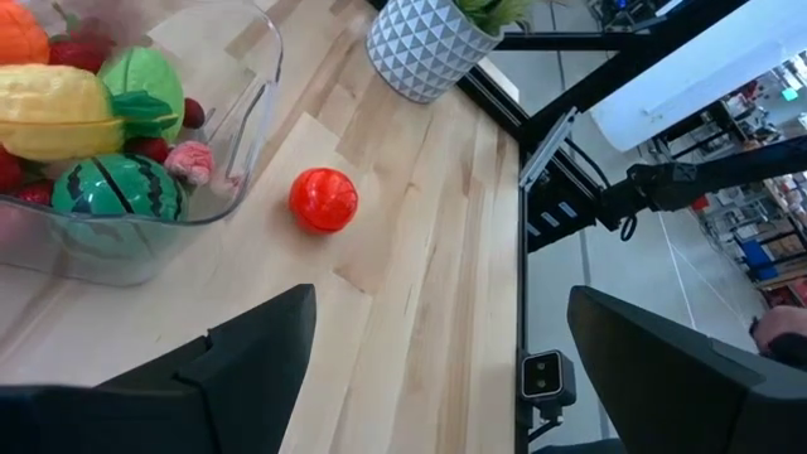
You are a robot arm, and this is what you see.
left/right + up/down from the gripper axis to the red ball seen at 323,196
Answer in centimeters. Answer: Shift 8 cm left and 3 cm down.
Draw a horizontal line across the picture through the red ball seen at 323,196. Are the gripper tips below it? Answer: Yes.
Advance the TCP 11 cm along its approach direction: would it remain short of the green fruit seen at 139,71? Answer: Yes.
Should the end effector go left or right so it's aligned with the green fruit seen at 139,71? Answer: Left, I think.
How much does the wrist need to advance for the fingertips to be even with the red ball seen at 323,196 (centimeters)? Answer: 21 cm.
